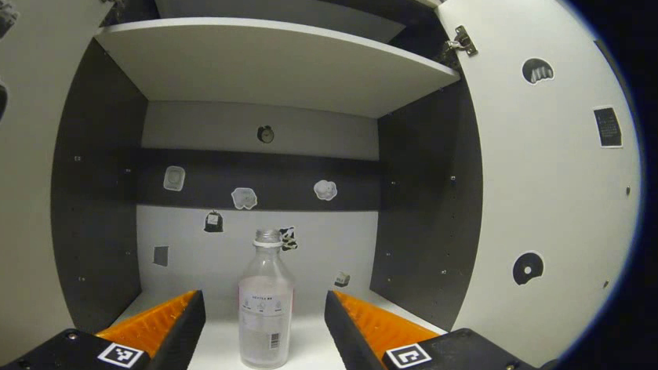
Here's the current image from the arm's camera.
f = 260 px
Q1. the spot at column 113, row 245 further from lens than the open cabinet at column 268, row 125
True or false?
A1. False.

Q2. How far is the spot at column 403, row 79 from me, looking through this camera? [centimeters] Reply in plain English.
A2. The spot at column 403, row 79 lies at roughly 34.2 cm from the camera.

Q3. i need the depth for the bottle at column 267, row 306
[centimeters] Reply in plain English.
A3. The bottle at column 267, row 306 appears at a camera distance of 19.8 cm.

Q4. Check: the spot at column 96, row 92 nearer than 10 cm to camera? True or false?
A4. False.

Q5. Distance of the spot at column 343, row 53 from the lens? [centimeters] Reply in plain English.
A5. The spot at column 343, row 53 is at a depth of 27.9 cm.

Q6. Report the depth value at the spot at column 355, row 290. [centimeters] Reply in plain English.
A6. The z-distance from the camera to the spot at column 355, row 290 is 50.6 cm.

